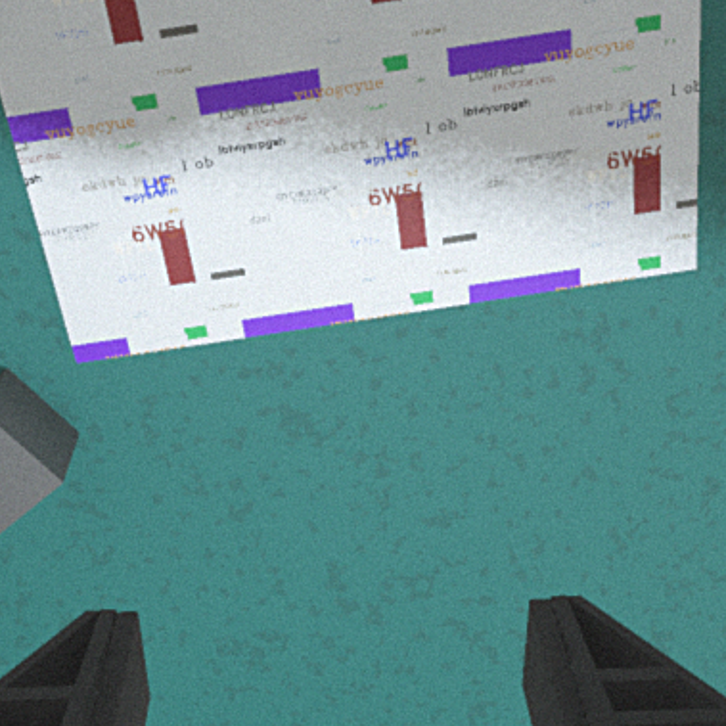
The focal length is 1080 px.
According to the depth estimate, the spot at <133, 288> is 13.8 inches from the camera.
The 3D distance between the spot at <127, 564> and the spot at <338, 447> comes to 3.6 inches.
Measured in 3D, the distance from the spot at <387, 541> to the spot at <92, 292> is 5.6 inches.
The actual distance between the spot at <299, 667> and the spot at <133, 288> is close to 6.7 inches.
